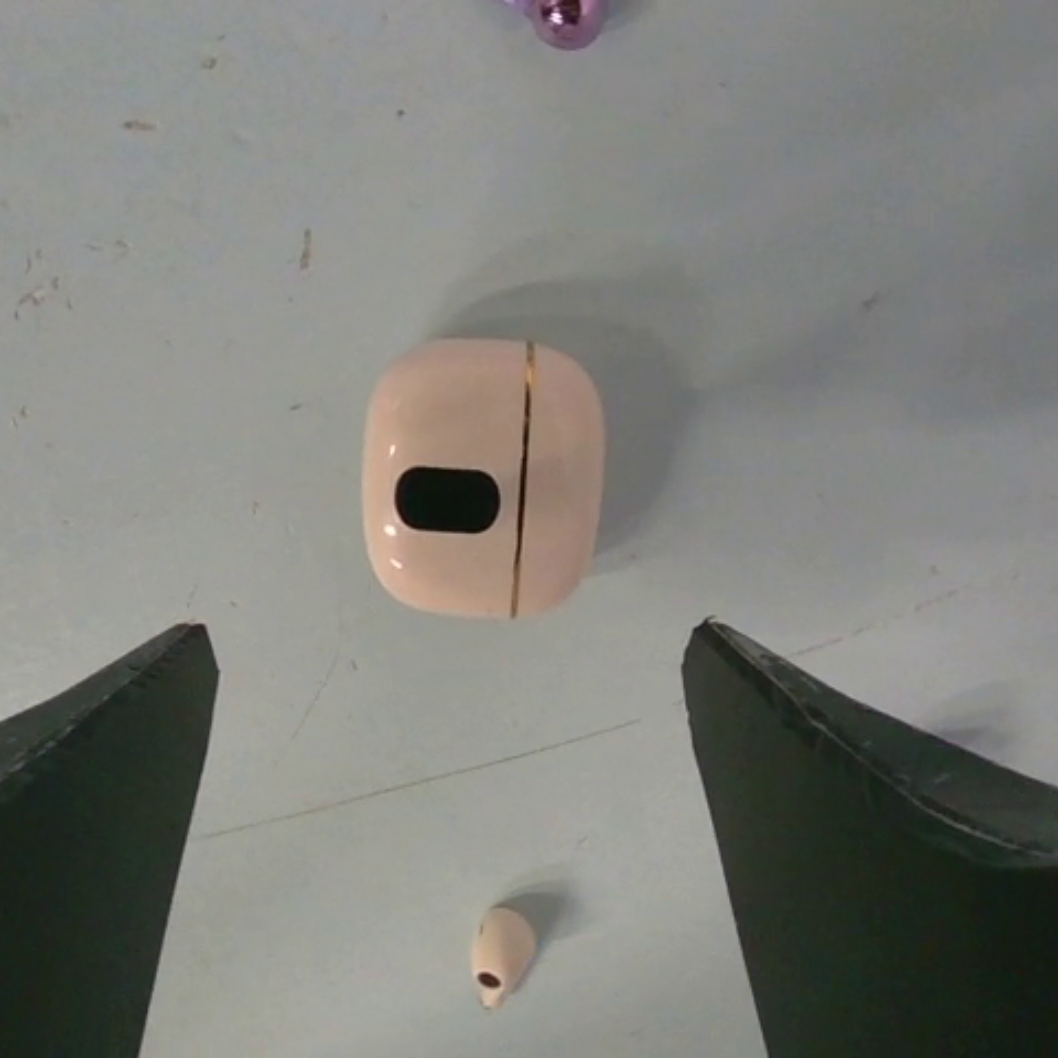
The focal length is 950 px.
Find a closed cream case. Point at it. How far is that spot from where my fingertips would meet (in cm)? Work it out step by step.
Where the fingertips would meet: pixel (447, 642), depth ~ 14.9 cm
Closed cream case: pixel (486, 477), depth ~ 16.9 cm
Forward = object depth - fingertip depth = 16.9 - 14.9 = 2.0 cm
Right of the fingertips ~ 0.7 cm
Down from the fingertips ~ -2.7 cm
Distance = sqrt(forward**2 + right**2 + down**2) = sqrt(2.0**2 + 0.7**2 + (-2.7)**2) = 3.4 cm
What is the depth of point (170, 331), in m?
0.19
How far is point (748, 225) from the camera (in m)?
0.17
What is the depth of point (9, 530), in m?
0.20
